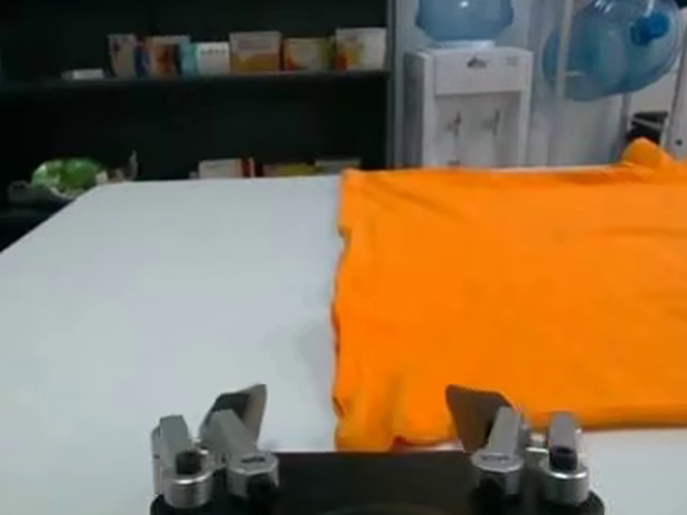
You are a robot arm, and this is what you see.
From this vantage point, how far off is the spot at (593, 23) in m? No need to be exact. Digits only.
1.5
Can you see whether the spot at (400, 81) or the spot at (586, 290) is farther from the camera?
spot at (400, 81)
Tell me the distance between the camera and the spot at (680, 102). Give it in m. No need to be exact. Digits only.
1.6
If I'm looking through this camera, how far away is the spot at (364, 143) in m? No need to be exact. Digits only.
1.9
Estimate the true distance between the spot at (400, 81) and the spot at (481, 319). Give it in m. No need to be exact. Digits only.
1.5
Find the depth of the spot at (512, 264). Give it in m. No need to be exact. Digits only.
0.4
